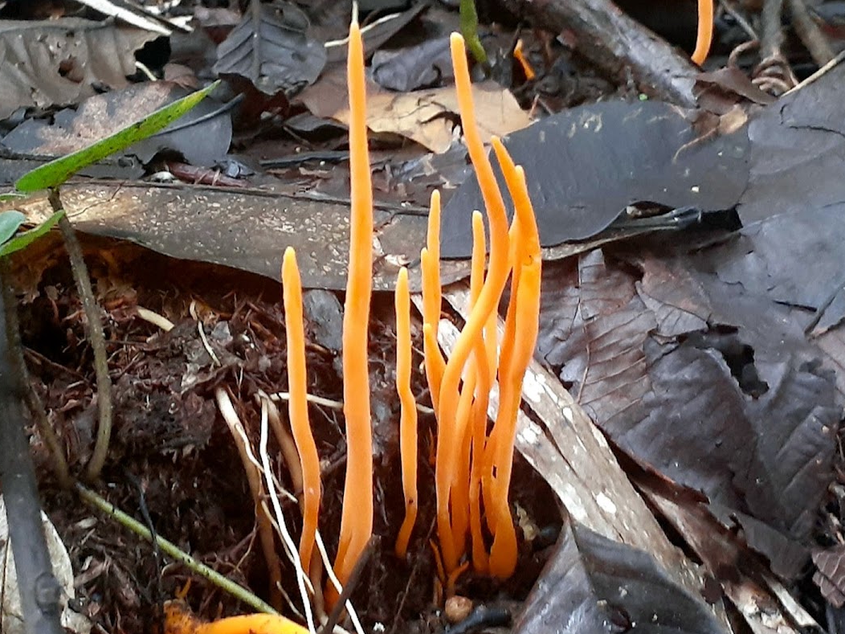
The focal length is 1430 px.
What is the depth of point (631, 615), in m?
0.21
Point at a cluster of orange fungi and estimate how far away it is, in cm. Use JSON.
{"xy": [448, 377], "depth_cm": 20.4}
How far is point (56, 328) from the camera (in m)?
0.24
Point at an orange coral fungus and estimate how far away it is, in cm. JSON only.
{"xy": [357, 329], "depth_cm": 19.0}
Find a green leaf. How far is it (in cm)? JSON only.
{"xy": [108, 145], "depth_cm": 20.2}
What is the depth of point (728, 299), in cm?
26.3
